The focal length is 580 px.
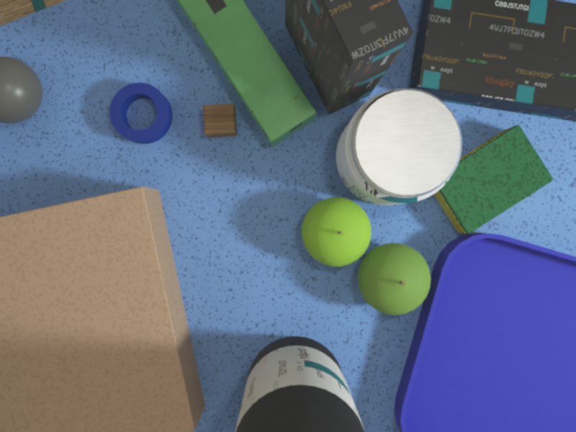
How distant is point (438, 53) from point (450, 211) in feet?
0.446

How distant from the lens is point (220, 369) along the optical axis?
53.1cm

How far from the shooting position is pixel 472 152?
51.1cm

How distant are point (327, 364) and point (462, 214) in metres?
0.175

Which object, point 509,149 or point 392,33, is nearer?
point 392,33

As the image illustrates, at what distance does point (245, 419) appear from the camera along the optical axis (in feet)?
1.185

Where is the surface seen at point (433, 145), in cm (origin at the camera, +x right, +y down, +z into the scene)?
(10.8, -5.2, 42.8)

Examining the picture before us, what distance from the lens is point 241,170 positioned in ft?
1.744

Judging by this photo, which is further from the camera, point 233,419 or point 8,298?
point 233,419

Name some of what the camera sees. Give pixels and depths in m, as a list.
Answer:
- box [346,45]: 0.352 m
- jar [399,147]: 0.428 m
- block [219,120]: 0.508 m

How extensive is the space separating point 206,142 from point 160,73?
3.00 inches

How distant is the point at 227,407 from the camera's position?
1.742ft

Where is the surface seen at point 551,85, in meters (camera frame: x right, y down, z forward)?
(0.224, -0.111, 0.493)

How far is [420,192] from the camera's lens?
0.428 metres

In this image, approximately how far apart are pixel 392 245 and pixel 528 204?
0.142m

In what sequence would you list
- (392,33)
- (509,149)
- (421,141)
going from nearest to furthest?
(392,33) → (421,141) → (509,149)

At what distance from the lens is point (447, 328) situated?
0.530 m

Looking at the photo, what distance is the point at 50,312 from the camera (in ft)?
1.529
